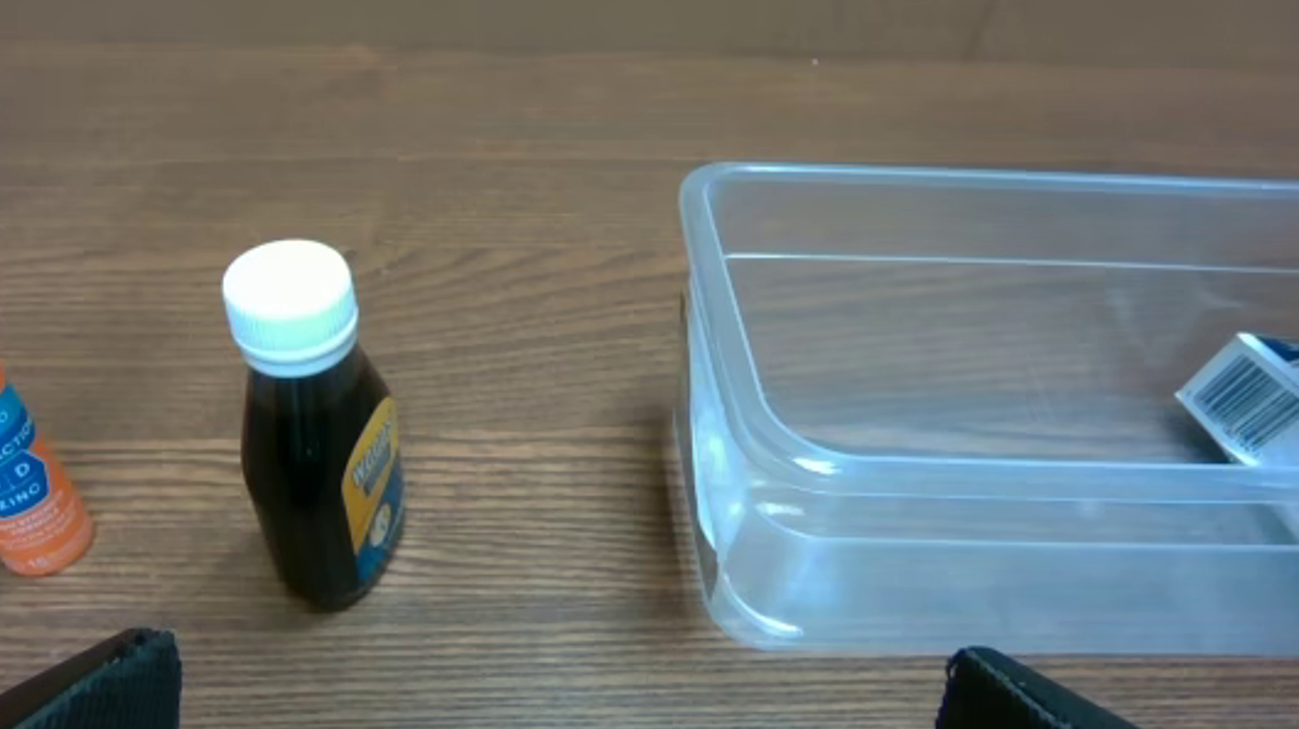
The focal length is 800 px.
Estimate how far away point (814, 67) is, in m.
0.57
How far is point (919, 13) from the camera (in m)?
0.57
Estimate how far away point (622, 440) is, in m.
0.31
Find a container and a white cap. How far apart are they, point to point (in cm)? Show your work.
Container: at (961, 482), depth ~ 17.2 cm
White cap: at (286, 281), depth ~ 18.5 cm
Gap in the image plane ~ 15.7 cm
Depth gap = 18.5 - 17.2 = 1.3 cm
Total distance = sqrt(gap in the image plane**2 + depth gap**2) = sqrt(15.7**2 + 1.3**2) = 15.8 cm
